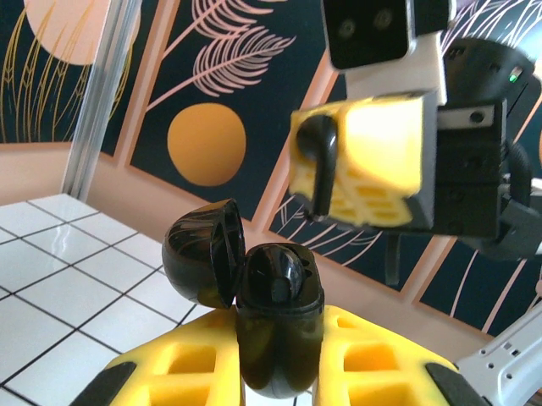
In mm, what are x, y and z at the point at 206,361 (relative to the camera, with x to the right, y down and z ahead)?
(-13, 32, 69)

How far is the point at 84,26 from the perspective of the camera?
0.626 meters

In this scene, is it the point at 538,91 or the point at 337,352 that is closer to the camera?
the point at 337,352

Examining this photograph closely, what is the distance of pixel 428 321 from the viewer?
2.312 ft

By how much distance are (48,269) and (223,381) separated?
1.824 ft

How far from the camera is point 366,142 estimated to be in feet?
0.346

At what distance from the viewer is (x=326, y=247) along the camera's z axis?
28.14 inches

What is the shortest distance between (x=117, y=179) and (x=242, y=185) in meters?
0.298

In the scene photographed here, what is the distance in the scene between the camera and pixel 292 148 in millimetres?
124

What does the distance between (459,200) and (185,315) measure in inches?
18.80

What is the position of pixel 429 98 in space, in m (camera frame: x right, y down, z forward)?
(0.057, -0.038, 0.119)

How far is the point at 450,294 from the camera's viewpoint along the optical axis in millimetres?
685

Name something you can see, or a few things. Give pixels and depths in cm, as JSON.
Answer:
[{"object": "glossy black charging case", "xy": [275, 347], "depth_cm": 6.9}]

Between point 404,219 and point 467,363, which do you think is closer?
point 404,219

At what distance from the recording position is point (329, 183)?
11.1cm

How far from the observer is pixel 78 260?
0.549 metres

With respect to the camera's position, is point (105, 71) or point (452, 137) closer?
point (452, 137)

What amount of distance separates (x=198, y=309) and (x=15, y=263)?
0.915 feet
